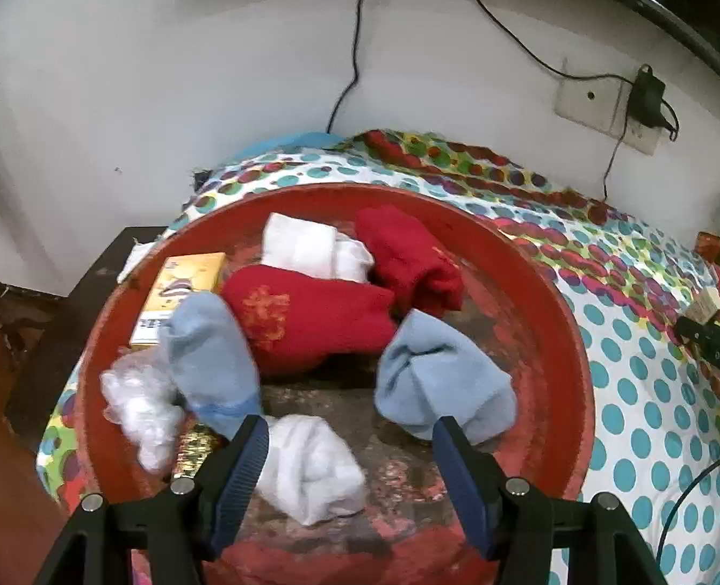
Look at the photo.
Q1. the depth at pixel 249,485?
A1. Approximately 0.085 m.

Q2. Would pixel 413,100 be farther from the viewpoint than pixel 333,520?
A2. Yes

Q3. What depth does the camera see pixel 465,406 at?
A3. 0.132 m from the camera.

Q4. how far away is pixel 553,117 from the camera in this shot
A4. 0.330 m from the camera.

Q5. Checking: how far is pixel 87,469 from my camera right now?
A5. Somewhere near 0.108 m.

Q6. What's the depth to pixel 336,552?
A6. That's 0.125 m.

